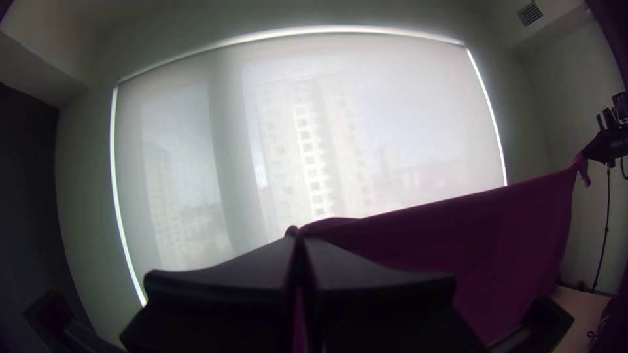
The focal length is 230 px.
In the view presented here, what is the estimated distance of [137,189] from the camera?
2.467ft

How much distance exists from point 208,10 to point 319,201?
1.048m

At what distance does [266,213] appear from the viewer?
0.775 metres

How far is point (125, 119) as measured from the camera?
2.517 feet

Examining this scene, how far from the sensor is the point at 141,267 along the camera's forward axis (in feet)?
2.397

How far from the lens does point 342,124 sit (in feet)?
2.648

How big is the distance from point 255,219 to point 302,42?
2.424 ft

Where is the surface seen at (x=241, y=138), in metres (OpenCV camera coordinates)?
(-0.206, -0.151, 0.787)

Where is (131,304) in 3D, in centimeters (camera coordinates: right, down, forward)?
(-77.2, 57.1, 71.1)

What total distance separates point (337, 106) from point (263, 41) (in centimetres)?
42.8

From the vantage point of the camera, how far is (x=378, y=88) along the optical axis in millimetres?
826

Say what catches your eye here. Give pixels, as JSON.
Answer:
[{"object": "window blind", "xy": [380, 131]}]

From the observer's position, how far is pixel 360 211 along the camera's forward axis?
0.791 metres

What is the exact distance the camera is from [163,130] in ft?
2.539

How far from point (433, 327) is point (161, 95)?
104.4 centimetres
